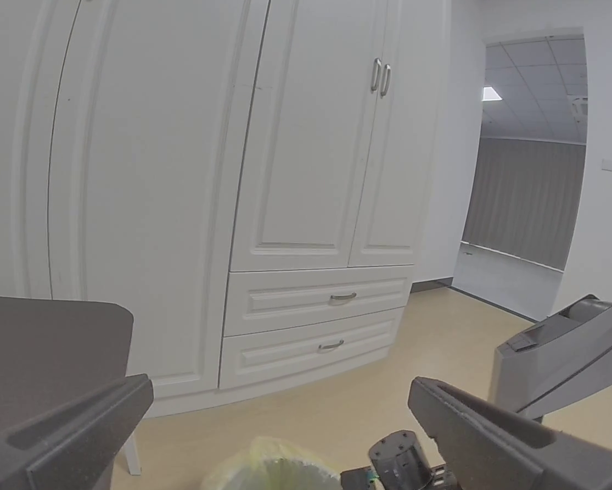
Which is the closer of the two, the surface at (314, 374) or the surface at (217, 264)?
The surface at (217, 264).
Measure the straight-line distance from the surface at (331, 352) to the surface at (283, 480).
58.6 cm.
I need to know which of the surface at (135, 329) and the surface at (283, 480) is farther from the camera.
The surface at (135, 329).
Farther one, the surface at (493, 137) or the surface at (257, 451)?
The surface at (493, 137).
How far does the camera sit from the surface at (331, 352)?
97.6 cm.
